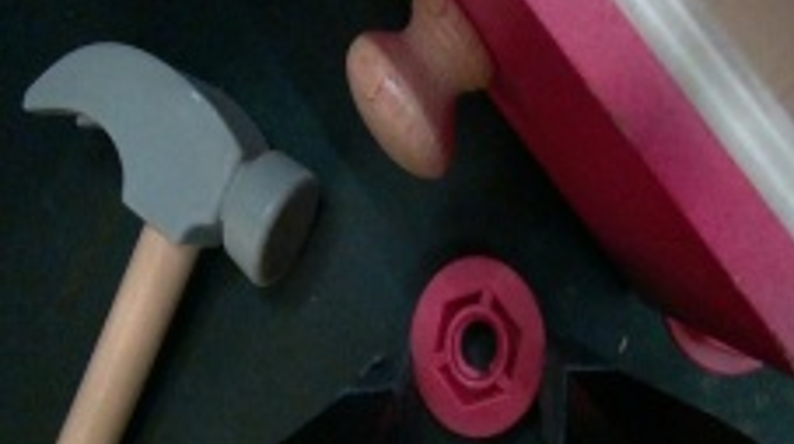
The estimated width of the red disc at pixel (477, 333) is 33 millimetres.
